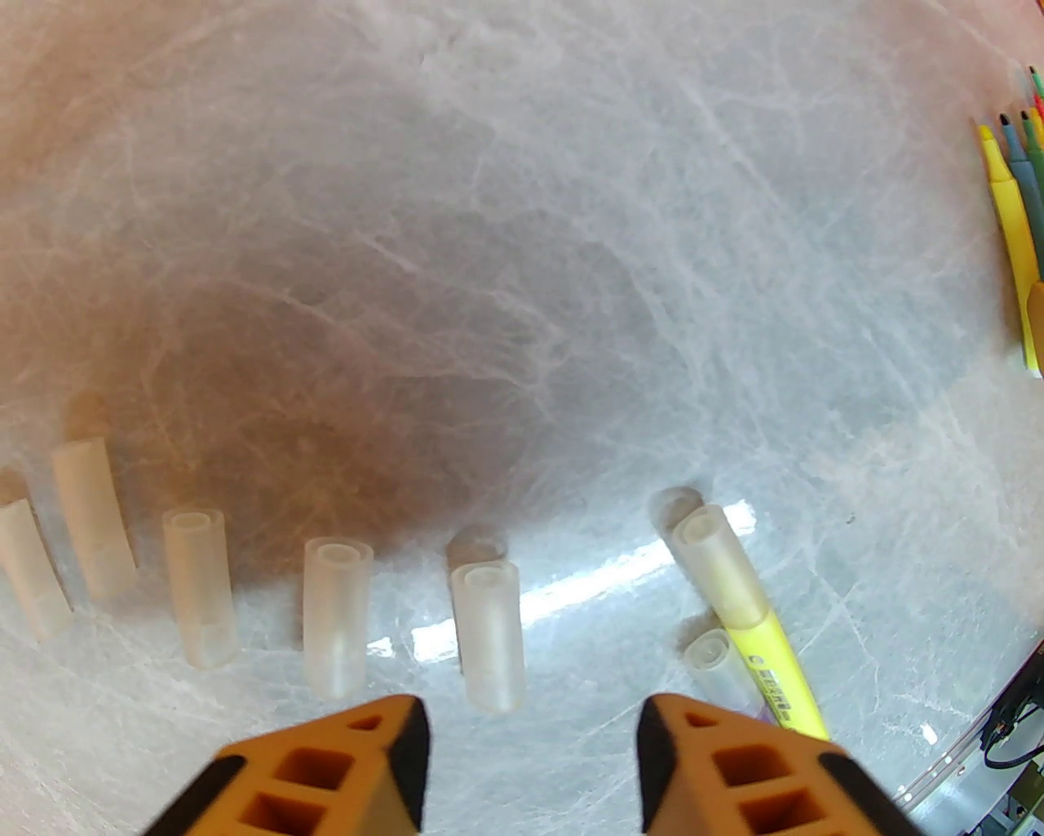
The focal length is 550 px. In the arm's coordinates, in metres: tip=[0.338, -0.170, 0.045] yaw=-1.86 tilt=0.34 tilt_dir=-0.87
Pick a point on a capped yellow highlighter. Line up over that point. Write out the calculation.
Capped yellow highlighter: at (771, 669)
Spot straight below the gripper: (460, 601)
Error right in the picture ≈ 0.091 m
Error up in the picture ≈ -0.033 m
Picture right, in the arm's axes = (cos(yaw), sin(yaw)) = (cos(-1.86), sin(-1.86)) = (-0.285, -0.958)
Picture up, in the arm's axes = (-sin(yaw), cos(yaw)) = (0.958, -0.285)
Move = error right × picture right + error up × picture up = 0.091 × (-0.285, -0.958) + (-0.033) × (0.958, -0.285) = (-0.058, -0.078) m
Target = tip + move = (0.338, -0.170) + (-0.058, -0.078) = (0.280, -0.248) m
Length of the move = √((-0.058)² + (-0.078)²) = 0.097 m
Lined up before the move (within 0.02 m)? 0.097 ≥ 0.02, so no
